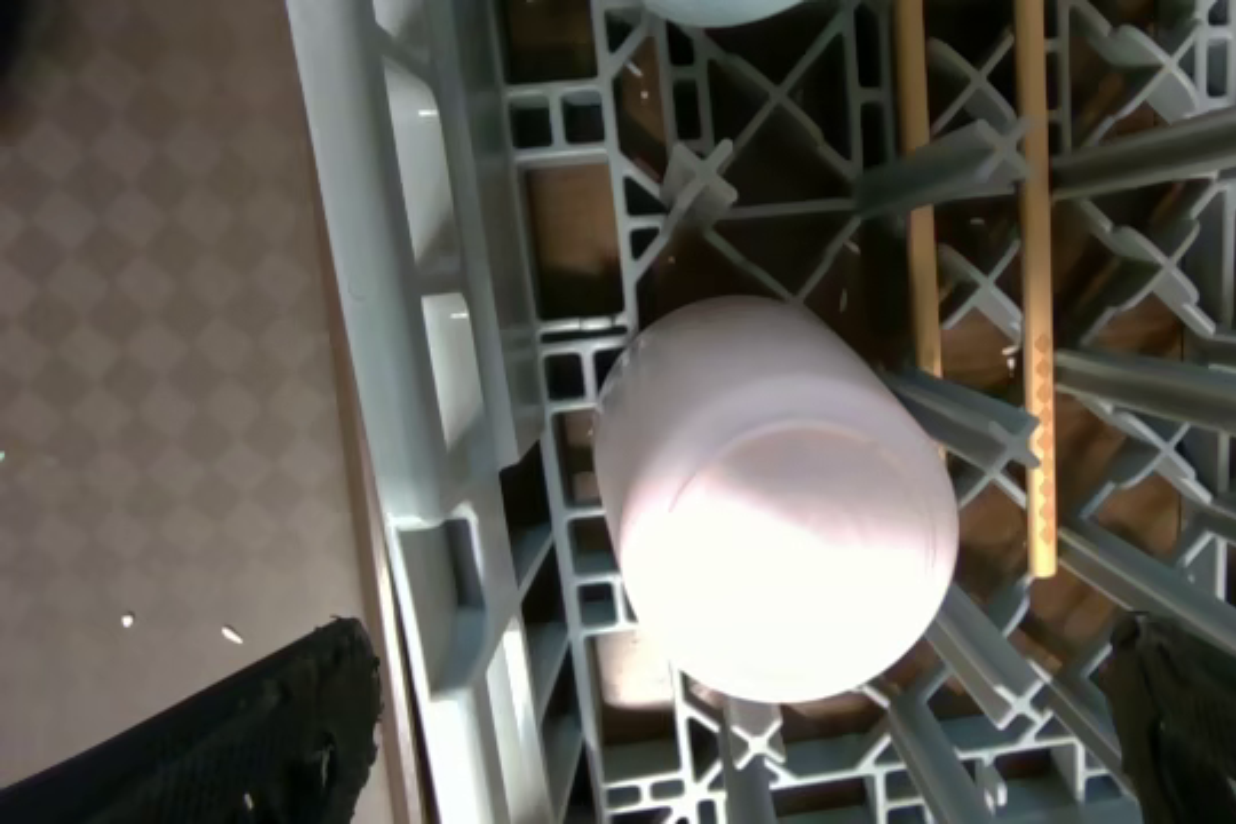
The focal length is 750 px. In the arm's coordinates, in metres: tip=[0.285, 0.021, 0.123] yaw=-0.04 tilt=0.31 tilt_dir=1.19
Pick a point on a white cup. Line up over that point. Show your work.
White cup: at (774, 484)
Spot straight below the gripper: (708, 604)
Error right in the picture ≈ 0.010 m
Error up in the picture ≈ 0.020 m
Picture right, in the arm's axes = (cos(yaw), sin(yaw)) = (cos(-0.04), sin(-0.04)) = (0.999, -0.040)
Picture up, in the arm's axes = (-sin(yaw), cos(yaw)) = (0.040, 0.999)
Move = error right × picture right + error up × picture up = 0.010 × (0.999, -0.040) + 0.020 × (0.040, 0.999) = (0.011, 0.020) m
Target = tip + move = (0.285, 0.021) + (0.011, 0.020) = (0.296, 0.041) m
Length of the move = √(0.011² + 0.020²) = 0.023 m
Lined up already (within 0.02 m)? 0.023 ≥ 0.02, so no
